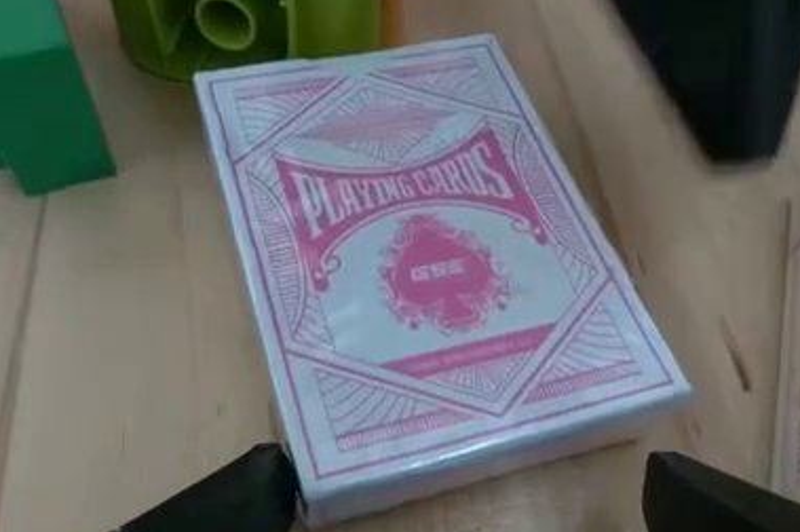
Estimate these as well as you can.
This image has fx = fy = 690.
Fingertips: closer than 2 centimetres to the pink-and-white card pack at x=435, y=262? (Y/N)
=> N
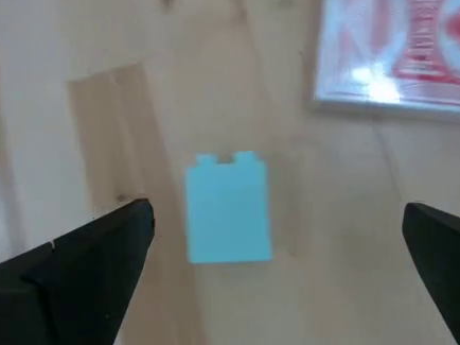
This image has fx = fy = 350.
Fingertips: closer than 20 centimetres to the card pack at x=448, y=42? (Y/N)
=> Y
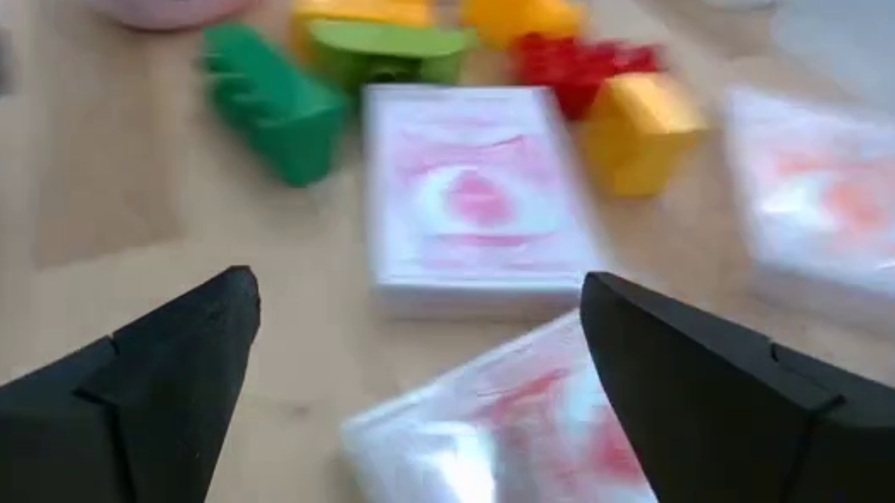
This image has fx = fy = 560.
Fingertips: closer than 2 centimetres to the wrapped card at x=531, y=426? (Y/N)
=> N
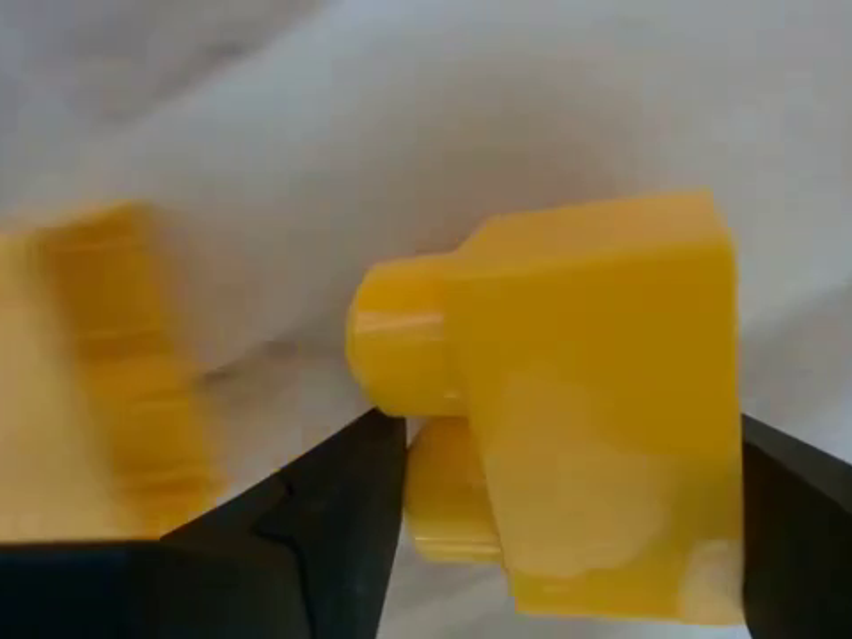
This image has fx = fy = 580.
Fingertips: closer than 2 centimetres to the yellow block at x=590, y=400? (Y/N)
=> N
